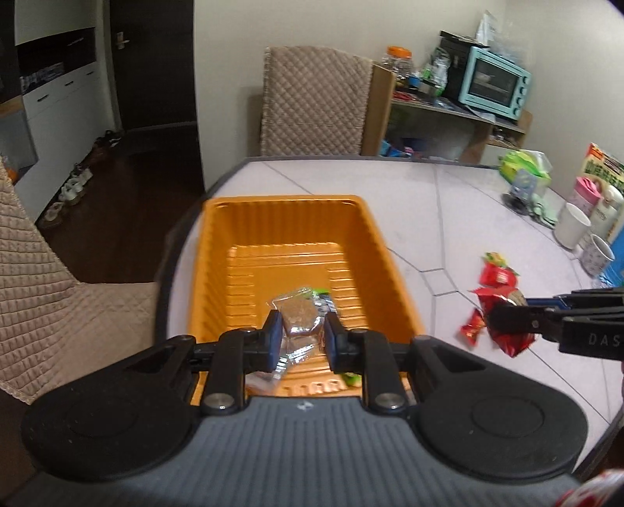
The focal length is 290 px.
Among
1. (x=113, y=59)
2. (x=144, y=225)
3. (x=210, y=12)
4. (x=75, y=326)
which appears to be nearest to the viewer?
(x=75, y=326)

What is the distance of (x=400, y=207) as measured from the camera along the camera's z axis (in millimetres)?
519

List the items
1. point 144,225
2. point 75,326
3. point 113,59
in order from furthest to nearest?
point 113,59 → point 144,225 → point 75,326

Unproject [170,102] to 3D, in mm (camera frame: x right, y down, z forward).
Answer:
(-1320, -1421, 2398)

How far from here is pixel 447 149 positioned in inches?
53.25

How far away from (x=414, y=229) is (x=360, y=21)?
1156 mm

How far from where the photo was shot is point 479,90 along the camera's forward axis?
3.453ft

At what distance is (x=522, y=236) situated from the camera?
502 mm

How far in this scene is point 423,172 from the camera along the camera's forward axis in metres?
0.640

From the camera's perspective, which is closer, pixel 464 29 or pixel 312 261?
pixel 312 261

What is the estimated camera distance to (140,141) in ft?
7.739

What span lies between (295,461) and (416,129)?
169.2cm

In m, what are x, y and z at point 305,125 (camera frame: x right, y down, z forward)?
(0.003, -0.501, 1.139)

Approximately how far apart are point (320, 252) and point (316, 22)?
1182 millimetres

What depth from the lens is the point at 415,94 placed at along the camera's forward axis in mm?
1063

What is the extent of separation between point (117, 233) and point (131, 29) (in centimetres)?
211.1

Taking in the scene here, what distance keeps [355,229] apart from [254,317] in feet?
0.584

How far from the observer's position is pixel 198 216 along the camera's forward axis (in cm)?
45.1

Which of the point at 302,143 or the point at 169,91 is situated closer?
the point at 302,143

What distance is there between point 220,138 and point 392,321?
135.3cm

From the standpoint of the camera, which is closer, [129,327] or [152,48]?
[129,327]

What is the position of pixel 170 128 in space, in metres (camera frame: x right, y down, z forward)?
(-1.359, -1.197, 2.550)

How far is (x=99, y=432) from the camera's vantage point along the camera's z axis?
0.131 ft
